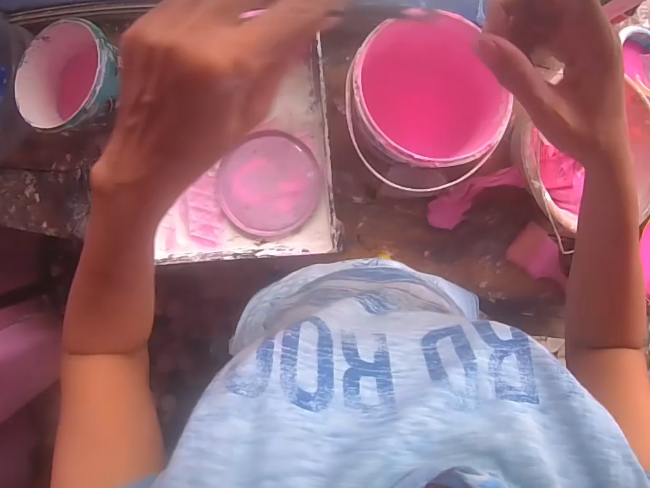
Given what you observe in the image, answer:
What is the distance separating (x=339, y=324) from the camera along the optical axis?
0.274 metres

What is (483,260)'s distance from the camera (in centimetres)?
63.6

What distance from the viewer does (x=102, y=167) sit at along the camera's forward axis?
0.193m

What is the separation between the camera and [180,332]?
1398 mm

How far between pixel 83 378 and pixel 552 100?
1.102 feet

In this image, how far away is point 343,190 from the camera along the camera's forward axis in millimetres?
630

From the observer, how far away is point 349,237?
0.644 meters

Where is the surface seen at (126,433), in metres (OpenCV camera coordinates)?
(-0.124, 0.119, 0.226)

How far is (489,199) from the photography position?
2.025 feet

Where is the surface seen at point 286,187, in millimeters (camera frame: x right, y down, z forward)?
(-54, -79, 590)

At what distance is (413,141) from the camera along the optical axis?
53.3cm

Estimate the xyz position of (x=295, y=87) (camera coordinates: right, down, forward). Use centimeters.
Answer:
(-4.2, -23.0, 59.1)

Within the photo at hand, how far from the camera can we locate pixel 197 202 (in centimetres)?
60.3
